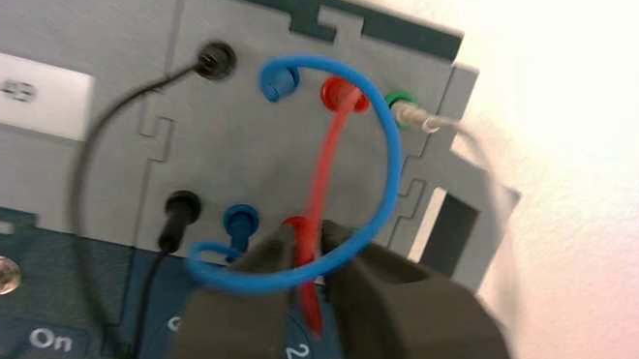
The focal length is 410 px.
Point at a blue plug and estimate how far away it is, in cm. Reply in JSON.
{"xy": [242, 215], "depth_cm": 16.0}
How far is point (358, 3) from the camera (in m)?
0.142
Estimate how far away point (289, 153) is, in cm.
15.6
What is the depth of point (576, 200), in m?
0.269
